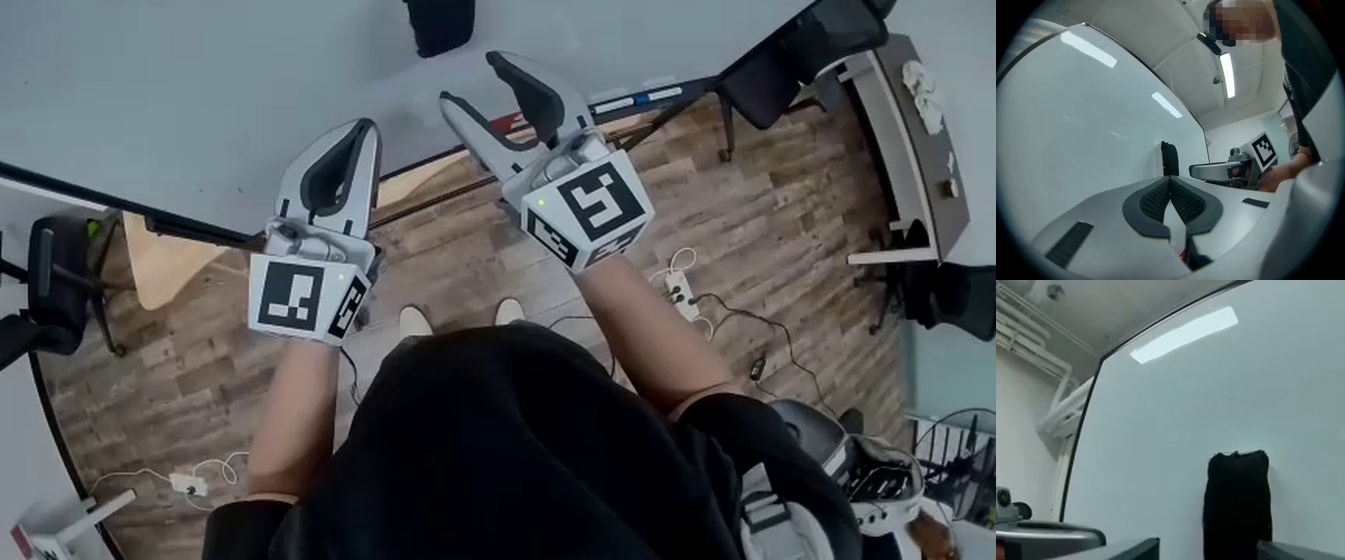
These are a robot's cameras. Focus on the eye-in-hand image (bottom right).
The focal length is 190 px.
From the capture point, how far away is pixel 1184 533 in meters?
0.186

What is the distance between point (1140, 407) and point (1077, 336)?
2724 millimetres

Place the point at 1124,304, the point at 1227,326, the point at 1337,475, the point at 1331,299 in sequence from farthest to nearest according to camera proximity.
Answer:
the point at 1124,304 → the point at 1227,326 → the point at 1331,299 → the point at 1337,475

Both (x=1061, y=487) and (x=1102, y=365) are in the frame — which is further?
(x=1061, y=487)

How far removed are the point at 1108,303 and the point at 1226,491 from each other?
2425 millimetres

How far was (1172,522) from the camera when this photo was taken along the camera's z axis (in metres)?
0.201

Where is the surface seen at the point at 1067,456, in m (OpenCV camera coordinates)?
(-1.249, 0.406, 2.222)

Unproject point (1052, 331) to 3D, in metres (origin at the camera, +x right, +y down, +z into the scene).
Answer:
(-1.569, -1.171, 2.349)

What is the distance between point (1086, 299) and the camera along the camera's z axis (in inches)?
78.41

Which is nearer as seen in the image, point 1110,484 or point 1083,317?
point 1110,484

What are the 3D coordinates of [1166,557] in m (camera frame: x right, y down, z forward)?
(-0.011, 0.156, 0.187)

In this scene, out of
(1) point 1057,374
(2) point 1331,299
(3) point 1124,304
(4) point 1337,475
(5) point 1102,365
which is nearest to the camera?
(4) point 1337,475

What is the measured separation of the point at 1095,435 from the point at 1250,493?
36.3 centimetres

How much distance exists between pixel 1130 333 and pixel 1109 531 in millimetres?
2464

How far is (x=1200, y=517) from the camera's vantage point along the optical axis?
181 mm

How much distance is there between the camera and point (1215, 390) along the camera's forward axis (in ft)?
0.781

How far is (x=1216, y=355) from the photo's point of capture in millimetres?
264

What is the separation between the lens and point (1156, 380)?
13.11 inches

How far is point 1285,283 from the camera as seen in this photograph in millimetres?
238

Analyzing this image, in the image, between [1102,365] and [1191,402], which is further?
[1102,365]

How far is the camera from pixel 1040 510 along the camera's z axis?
2139 mm

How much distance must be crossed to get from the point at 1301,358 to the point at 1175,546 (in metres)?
0.254

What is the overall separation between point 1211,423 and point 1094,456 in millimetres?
267
